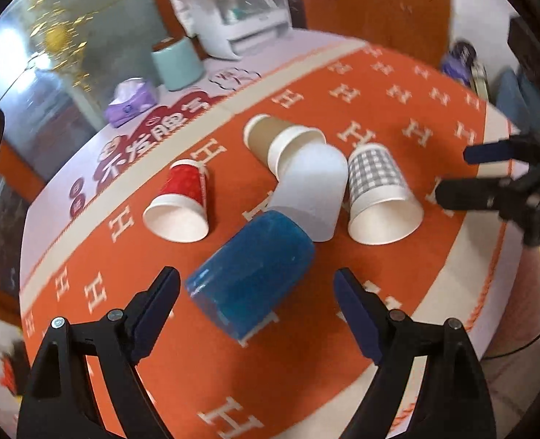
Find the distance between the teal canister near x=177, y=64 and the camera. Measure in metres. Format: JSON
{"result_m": 0.406}
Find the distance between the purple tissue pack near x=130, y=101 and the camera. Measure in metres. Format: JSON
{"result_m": 0.410}
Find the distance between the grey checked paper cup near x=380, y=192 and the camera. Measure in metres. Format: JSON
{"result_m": 0.168}
